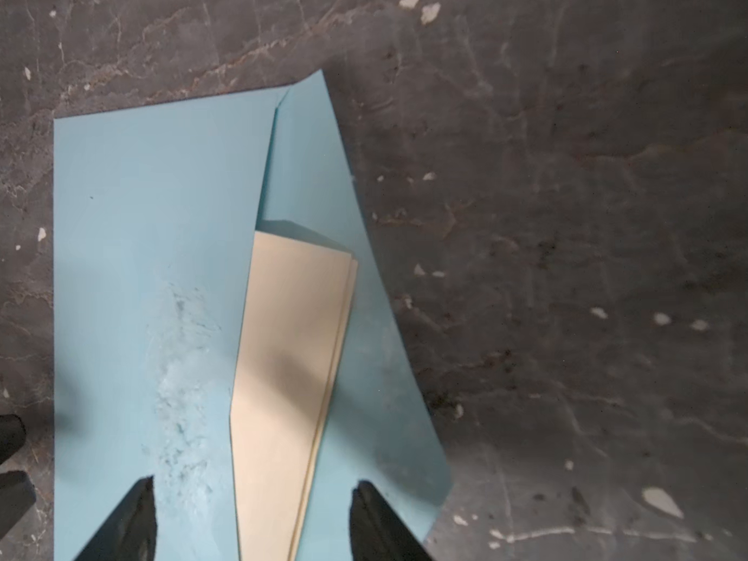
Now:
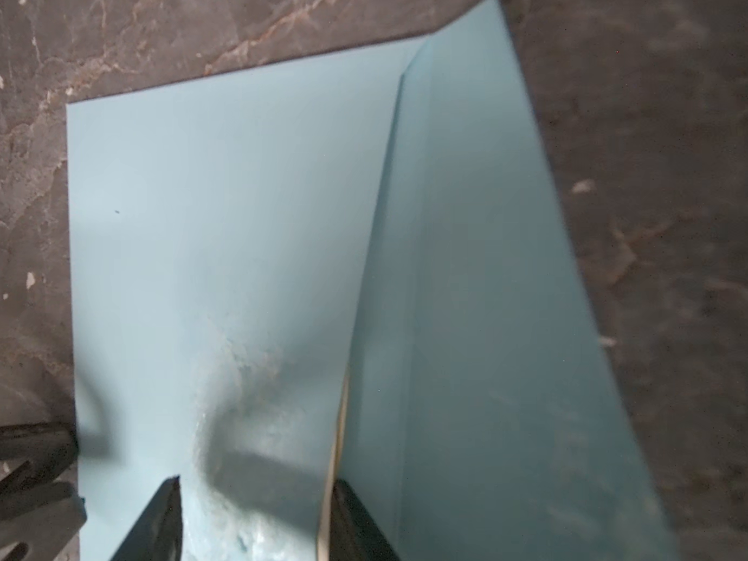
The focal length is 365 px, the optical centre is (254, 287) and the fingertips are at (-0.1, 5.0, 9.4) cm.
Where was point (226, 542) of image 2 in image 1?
[169, 430]
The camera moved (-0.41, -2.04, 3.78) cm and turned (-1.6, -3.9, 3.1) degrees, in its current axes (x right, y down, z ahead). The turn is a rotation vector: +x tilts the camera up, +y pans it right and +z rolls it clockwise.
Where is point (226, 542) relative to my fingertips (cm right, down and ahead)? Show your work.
In image 1: (169, 430)
Lens distortion: small
Without the rotation = (169, 430) rotated by (1.6, 3.9, -3.1) degrees = (203, 420)
Parallax in y = 420 − 542 = -122 px
Pixels from centre = 420 − 287 = 133 px
Depth = (focal length × move down − pixels from centre × move ahead) ÷ parallax = (365 × (-2.04) − 133 × 3.78) ÷ (-122) = (-744.6 − 502.74) ÷ (-122) = -1247.34 ÷ (-122) = 10.2 cm
Right of the camera ≈ -0.8 cm
Down from the camera ≈ 6.7 cm
From the fingertips = (right, down, depth) − fingertips = (-0.8, 6.7, 10.2) − (-0.1, 5.0, 9.4) = (-0.7, 1.7, 0.8) cm
Would closing now pinch that exact spot? no
